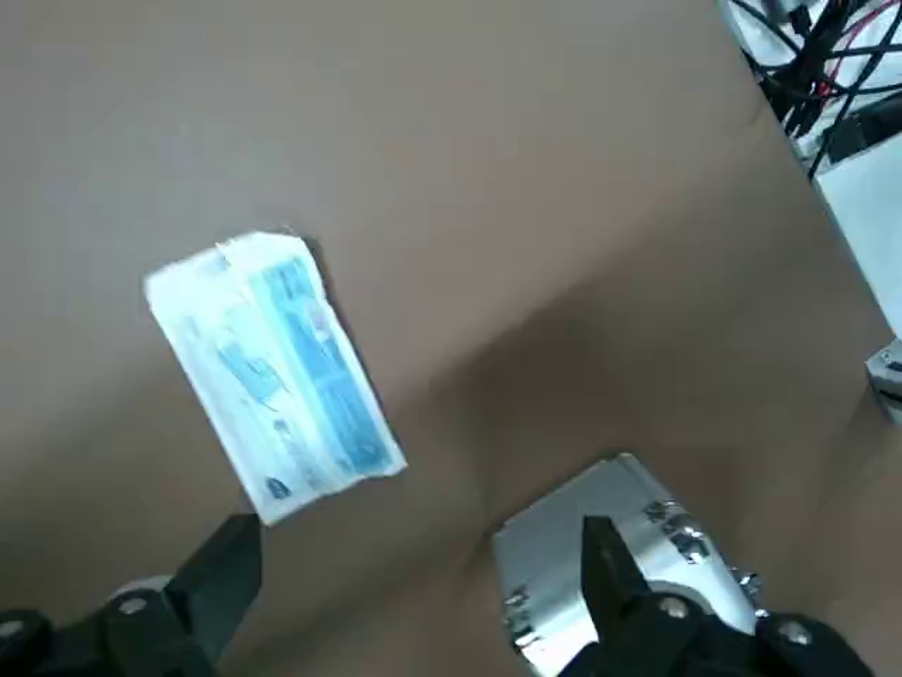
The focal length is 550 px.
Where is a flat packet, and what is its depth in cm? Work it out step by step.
Location: (278, 370)
Edges: (215, 246), (328, 496)
Apparent size = sqrt((328 - 215)**2 + (496 - 246)**2) = 274 px
Physical size ~ 24.4 cm
Depth = focal length * physical size / apparent size = 550 * 24.4 / 274 = 49.0 cm
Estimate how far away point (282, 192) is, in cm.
46.0
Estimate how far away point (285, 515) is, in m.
0.516
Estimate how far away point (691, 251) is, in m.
0.490
